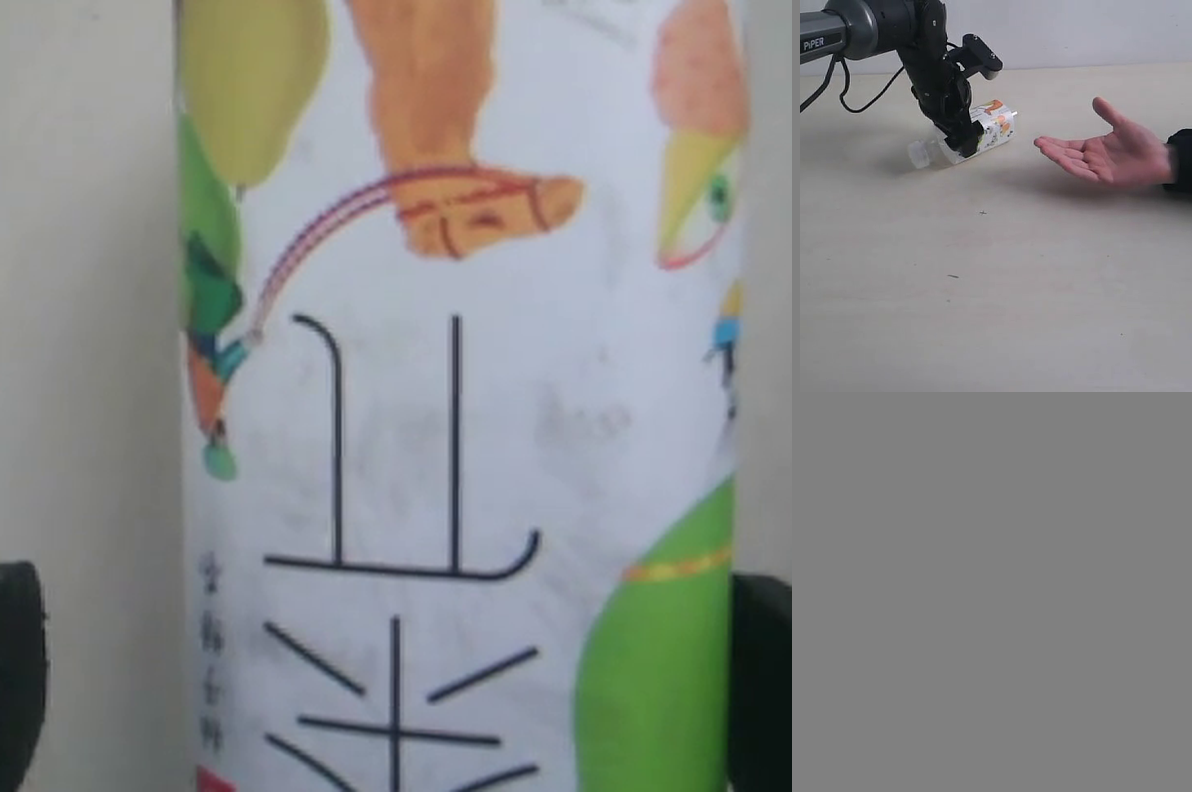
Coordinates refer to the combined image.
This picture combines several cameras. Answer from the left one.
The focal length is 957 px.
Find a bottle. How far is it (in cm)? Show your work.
Position in the image: (463, 447)
Endpoints: (184, 425), (734, 425)
Size in pixels = 734 - 184 = 550 px
Actual size ~ 5.7 cm
Distance = focal length * actual size / size in pixels = 957 * 5.7 / 550 = 9.9 cm
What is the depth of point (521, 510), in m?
0.091
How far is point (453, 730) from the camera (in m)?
0.094
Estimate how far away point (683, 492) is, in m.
0.094
